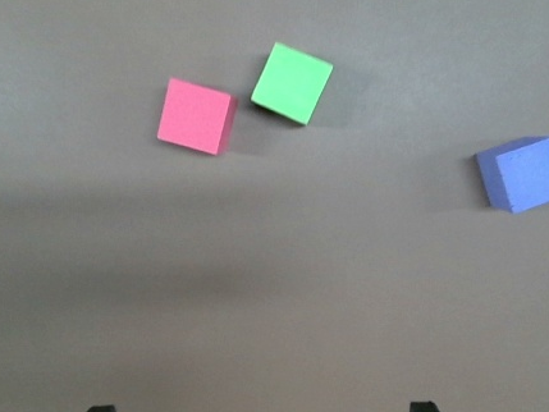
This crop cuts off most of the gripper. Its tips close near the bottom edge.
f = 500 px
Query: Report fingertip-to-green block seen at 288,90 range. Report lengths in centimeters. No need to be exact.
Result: 36 centimetres
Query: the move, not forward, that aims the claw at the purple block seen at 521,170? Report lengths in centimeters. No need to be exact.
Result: 23 centimetres to the right, 8 centimetres up
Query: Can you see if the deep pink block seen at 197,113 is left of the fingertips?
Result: yes
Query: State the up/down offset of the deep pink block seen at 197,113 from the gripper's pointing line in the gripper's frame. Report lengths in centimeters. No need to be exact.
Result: 13 centimetres up
